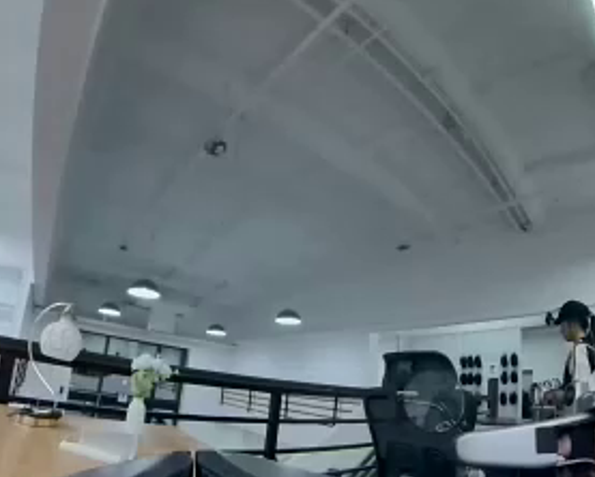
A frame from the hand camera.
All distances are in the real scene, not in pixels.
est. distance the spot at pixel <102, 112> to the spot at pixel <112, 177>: 1.05 m
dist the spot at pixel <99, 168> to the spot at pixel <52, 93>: 2.69 m
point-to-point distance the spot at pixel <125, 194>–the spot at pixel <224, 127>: 1.84 m
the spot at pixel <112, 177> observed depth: 3.72 m
